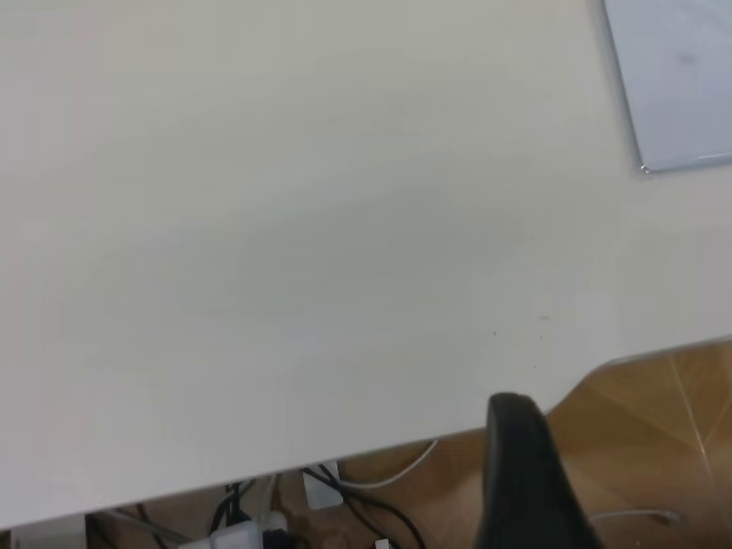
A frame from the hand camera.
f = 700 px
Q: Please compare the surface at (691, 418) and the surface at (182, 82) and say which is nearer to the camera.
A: the surface at (182, 82)
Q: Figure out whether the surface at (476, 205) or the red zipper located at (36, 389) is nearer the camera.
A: no red zipper visible
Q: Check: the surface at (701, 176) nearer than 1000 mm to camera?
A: yes
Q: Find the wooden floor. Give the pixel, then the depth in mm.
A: (652, 400), 1230 mm
